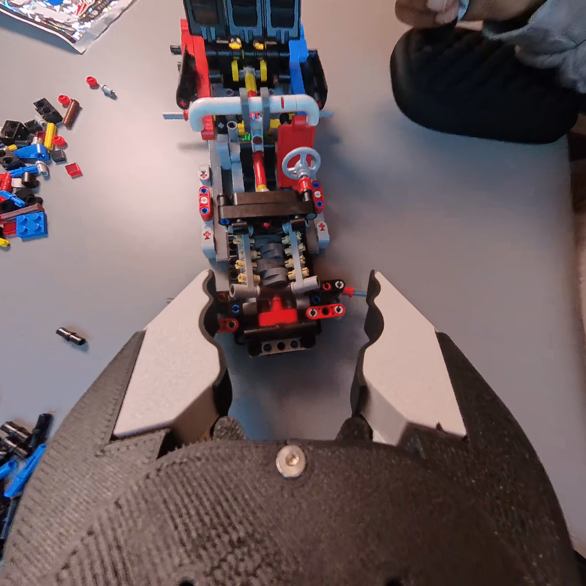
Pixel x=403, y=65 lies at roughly 23.6 cm from the camera.
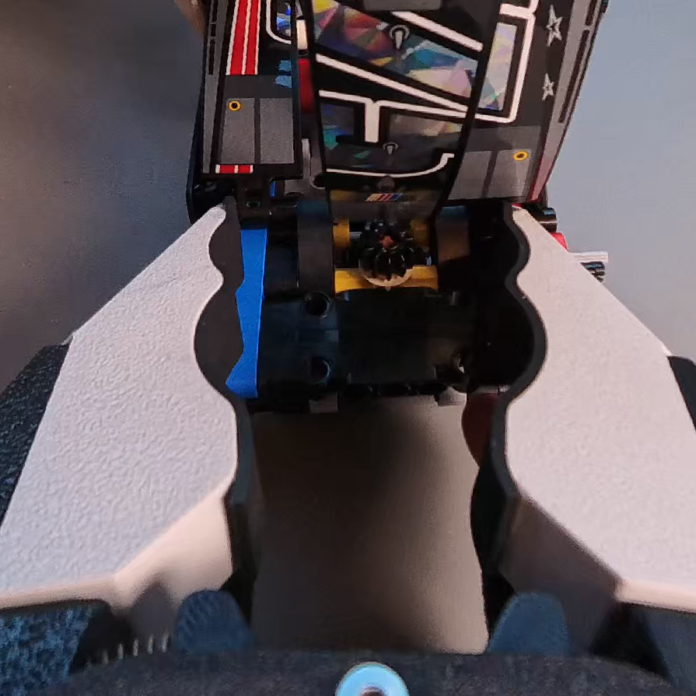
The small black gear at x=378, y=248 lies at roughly 13.8 cm from the camera.
